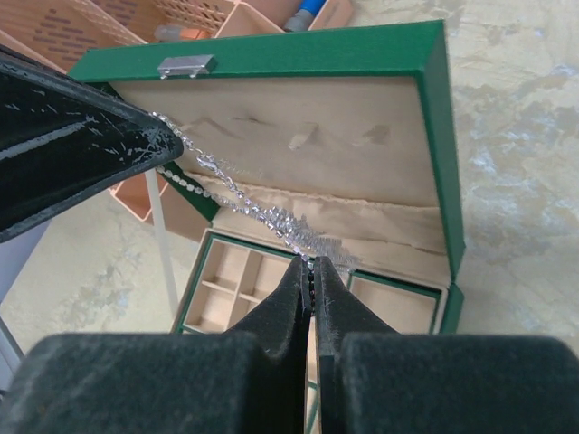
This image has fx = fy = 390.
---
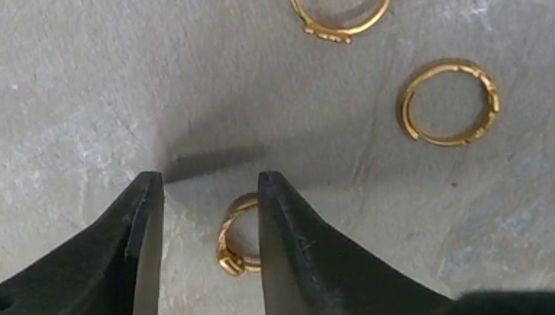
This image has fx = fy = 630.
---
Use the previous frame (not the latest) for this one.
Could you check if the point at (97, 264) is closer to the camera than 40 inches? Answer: yes
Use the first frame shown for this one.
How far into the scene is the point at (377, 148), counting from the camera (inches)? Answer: Somewhere near 8.1 inches.
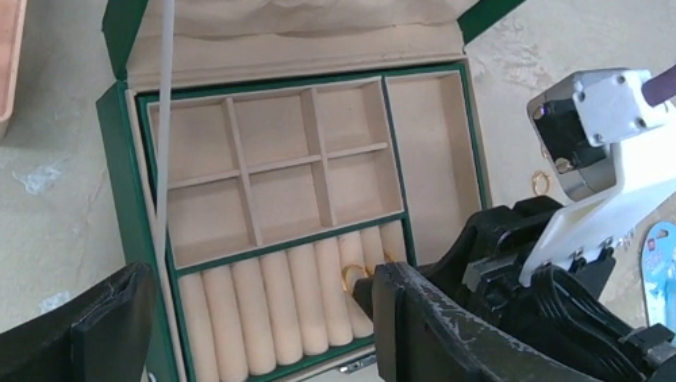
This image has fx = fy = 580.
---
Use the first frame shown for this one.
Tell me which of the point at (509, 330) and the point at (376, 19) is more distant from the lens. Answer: I'd go with the point at (376, 19).
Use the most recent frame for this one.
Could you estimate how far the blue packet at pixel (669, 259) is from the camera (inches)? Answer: The depth is 23.5 inches.
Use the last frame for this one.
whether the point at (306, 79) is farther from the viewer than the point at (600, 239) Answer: yes
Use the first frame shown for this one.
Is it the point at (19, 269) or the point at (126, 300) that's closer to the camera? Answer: The point at (126, 300) is closest.
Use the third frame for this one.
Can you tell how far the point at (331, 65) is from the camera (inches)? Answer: Its depth is about 13.0 inches.
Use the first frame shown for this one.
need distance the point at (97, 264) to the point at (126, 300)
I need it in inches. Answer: roughly 3.3 inches
